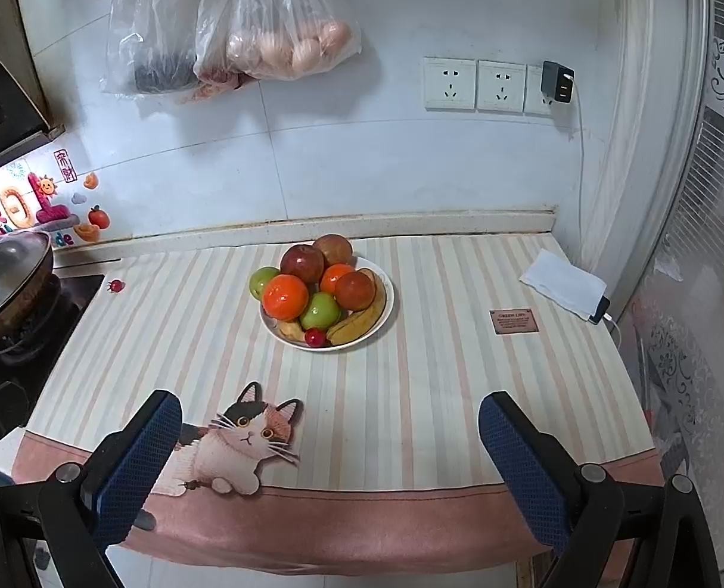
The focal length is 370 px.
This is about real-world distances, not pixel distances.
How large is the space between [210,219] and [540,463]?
74.2cm

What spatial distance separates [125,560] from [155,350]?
39.38 inches

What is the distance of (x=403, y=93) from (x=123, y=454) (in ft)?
1.97

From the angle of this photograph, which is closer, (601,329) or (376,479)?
(376,479)

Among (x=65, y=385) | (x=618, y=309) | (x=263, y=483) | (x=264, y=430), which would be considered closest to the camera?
(x=263, y=483)

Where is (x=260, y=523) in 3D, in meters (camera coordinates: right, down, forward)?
(-0.109, 0.264, 0.350)

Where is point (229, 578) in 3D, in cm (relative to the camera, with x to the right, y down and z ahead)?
(-39.0, 90.0, 84.2)

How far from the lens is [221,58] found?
1.285ft

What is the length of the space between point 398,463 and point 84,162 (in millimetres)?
797

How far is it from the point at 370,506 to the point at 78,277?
2.700 feet

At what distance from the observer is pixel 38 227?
2.198ft

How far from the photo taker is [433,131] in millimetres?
582

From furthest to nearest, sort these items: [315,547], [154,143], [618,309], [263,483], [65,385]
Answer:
1. [618,309]
2. [154,143]
3. [65,385]
4. [263,483]
5. [315,547]

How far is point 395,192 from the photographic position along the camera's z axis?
2.201 ft

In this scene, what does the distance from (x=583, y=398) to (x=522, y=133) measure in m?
0.45

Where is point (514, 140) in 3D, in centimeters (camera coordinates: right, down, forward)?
(28.2, -27.4, 58.7)

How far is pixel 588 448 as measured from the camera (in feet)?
1.26

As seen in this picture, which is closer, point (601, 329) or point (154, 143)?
point (601, 329)

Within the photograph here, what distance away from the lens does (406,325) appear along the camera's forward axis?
21.99 inches

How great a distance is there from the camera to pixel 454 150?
60.6cm

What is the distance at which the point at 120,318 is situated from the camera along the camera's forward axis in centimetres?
59.8

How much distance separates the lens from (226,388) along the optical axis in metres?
0.49

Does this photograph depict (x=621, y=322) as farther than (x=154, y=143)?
Yes
